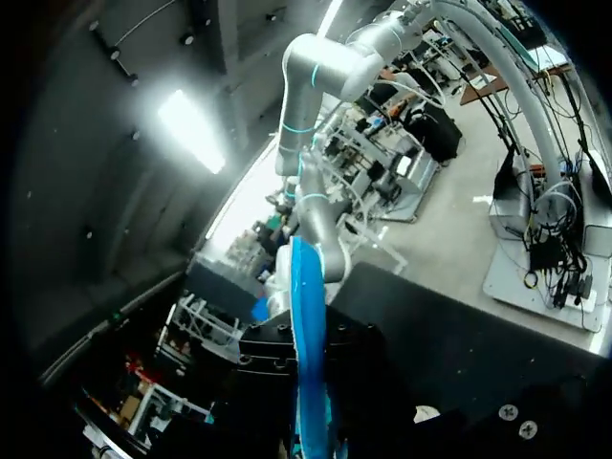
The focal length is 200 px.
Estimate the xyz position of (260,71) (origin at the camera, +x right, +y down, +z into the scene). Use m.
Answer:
(-0.923, -2.923, 2.622)

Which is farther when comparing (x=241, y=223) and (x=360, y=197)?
(x=241, y=223)

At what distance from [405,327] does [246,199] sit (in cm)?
498.6

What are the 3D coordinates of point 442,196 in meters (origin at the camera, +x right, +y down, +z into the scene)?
(1.198, -0.360, 1.565)

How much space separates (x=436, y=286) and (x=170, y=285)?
16.443ft

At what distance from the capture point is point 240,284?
69.73 inches

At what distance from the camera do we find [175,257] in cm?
421.7

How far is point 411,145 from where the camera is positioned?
1847 mm

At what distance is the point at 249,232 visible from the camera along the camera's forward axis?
16.503 ft

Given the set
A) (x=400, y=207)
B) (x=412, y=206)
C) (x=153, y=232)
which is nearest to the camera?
(x=412, y=206)

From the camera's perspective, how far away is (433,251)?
1343mm

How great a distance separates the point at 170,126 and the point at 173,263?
12.512 ft

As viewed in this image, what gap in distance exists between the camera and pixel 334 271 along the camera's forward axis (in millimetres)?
461

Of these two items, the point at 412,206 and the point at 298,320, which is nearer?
the point at 298,320

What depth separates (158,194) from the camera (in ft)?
8.755

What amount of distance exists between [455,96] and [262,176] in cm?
455.3

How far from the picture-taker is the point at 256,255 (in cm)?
500.9
